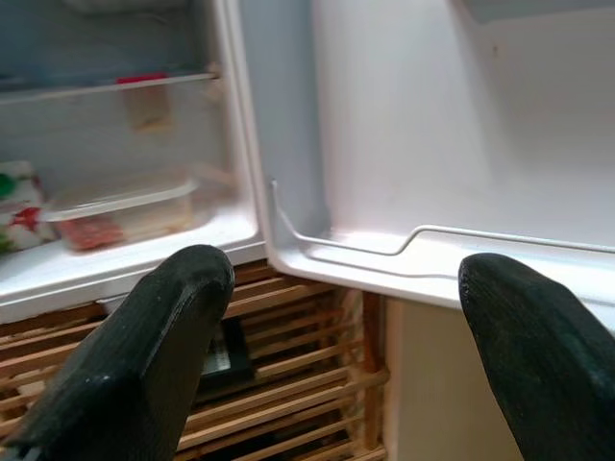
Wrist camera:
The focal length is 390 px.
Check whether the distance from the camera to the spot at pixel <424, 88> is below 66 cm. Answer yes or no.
Yes.

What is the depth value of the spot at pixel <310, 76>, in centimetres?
Looks like 32.8 cm.

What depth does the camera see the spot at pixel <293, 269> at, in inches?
Around 13.7 in.

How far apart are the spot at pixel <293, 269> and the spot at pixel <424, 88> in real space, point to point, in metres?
0.181 m or so.

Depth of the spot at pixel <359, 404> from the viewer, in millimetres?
Its depth is about 670 mm.

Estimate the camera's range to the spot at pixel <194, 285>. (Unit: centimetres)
About 7.7 cm from the camera.

